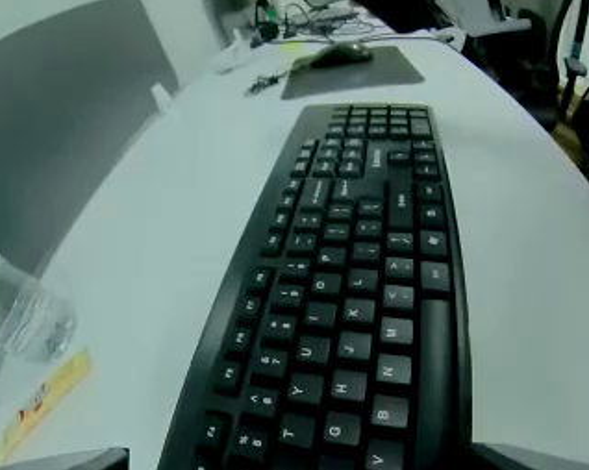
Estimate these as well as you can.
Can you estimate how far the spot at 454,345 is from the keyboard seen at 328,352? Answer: 5.5 centimetres.
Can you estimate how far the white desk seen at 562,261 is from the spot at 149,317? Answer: 30.3 centimetres.
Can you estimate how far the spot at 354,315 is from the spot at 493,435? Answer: 9.4 centimetres.
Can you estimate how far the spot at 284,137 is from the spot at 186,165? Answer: 12.7 centimetres.
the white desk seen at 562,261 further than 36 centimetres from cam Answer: No.
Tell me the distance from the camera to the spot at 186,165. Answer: 35.2 centimetres.
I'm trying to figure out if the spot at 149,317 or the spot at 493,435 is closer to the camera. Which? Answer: The spot at 493,435.
